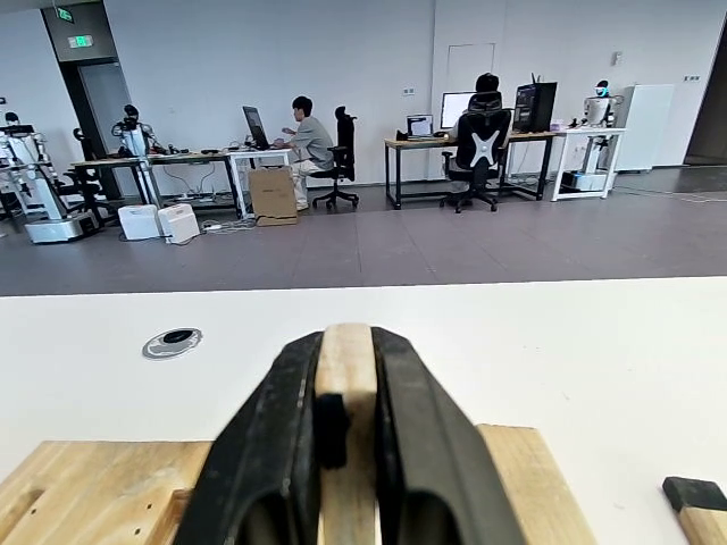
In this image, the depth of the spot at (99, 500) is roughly 0.162 meters.
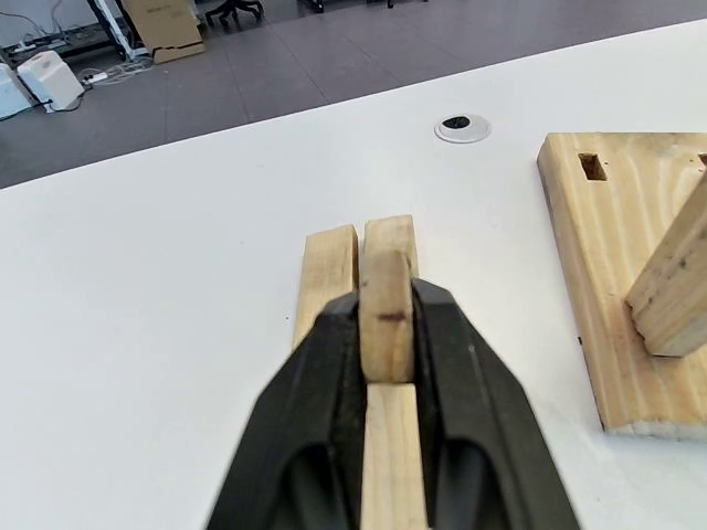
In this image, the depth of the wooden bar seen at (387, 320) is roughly 0.074 meters.
